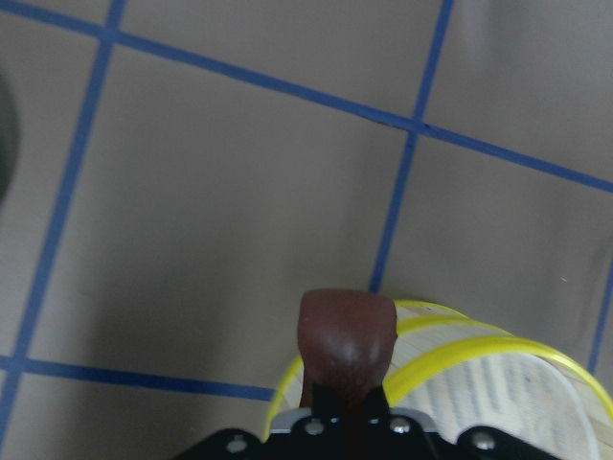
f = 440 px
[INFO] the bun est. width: 0.033 meters
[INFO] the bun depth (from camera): 0.147 meters
